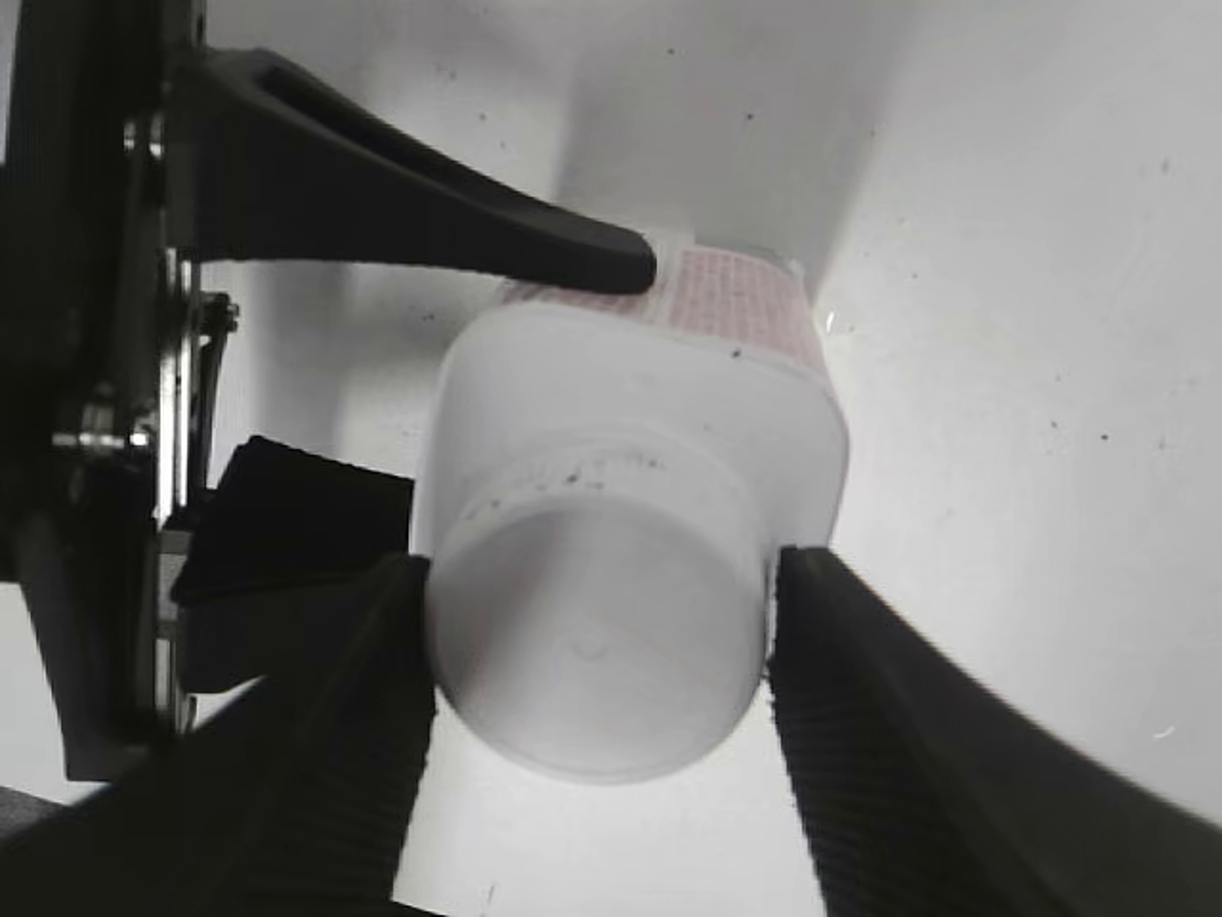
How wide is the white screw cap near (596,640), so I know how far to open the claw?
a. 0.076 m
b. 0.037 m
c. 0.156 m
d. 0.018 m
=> b.
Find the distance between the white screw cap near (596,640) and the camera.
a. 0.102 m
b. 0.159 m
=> a.
